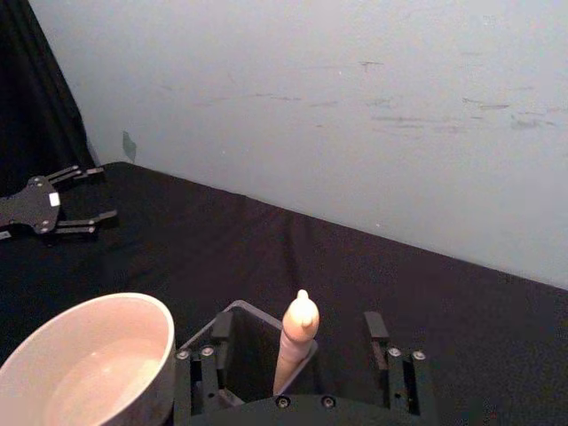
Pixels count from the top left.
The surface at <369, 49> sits 14.6 inches from the camera.
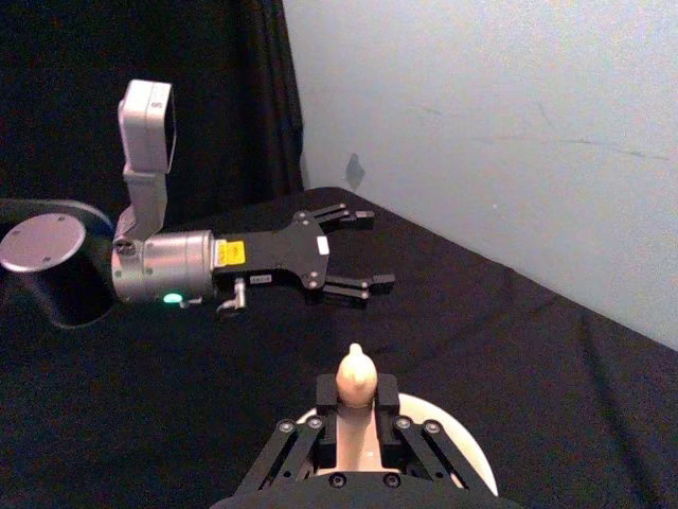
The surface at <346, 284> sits 13.2 inches from the camera.
